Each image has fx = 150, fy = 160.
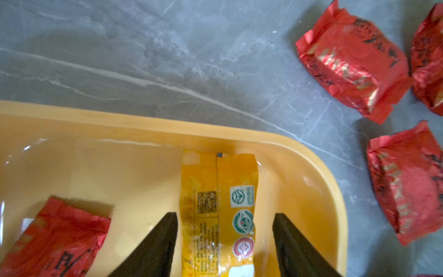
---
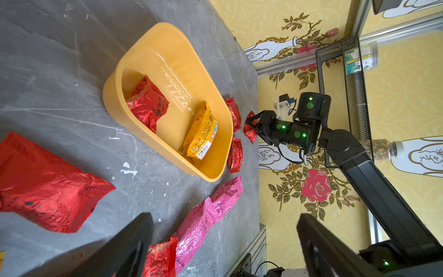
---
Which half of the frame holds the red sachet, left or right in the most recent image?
left

